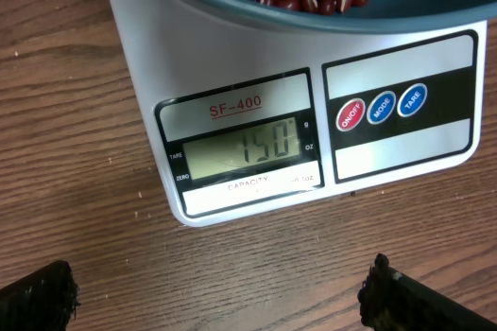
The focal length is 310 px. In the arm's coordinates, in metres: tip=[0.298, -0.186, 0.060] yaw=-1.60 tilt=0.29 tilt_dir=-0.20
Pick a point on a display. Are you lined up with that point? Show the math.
Display: at (261, 145)
Spot straight below the gripper: (218, 222)
Offset right in the picture ≈ 0.019 m
Offset up in the picture ≈ 0.039 m
Picture right, in the arm's axes = (cos(yaw), sin(yaw)) = (cos(-1.60), sin(-1.60)) = (-0.029, -1.000)
Picture up, in the arm's axes = (-sin(yaw), cos(yaw)) = (1.000, -0.029)
Move = offset right × picture right + offset up × picture up = 0.019 × (-0.029, -1.000) + 0.039 × (1.000, -0.029) = (0.038, -0.020) m
Target = tip + move = (0.298, -0.186) + (0.038, -0.020) = (0.336, -0.206) m
Distance to move = √(0.038² + (-0.020)²) = 0.043 m
Lined up (within 0.02 m)? 0.043 ≥ 0.02, so no
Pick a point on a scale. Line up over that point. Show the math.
Scale: at (297, 117)
Spot straight below the gripper: (218, 222)
Offset right in the picture ≈ 0.035 m
Offset up in the picture ≈ 0.050 m
Picture right, in the arm's axes = (cos(yaw), sin(yaw)) = (cos(-1.60), sin(-1.60)) = (-0.029, -1.000)
Picture up, in the arm's axes = (-sin(yaw), cos(yaw)) = (1.000, -0.029)
Move = offset right × picture right + offset up × picture up = 0.035 × (-0.029, -1.000) + 0.050 × (1.000, -0.029) = (0.049, -0.036) m
Target = tip + move = (0.298, -0.186) + (0.049, -0.036) = (0.347, -0.222) m
Distance to move = √(0.049² + (-0.036)²) = 0.061 m
Lined up to begin with (within 0.02 m)? 0.061 ≥ 0.02, so no
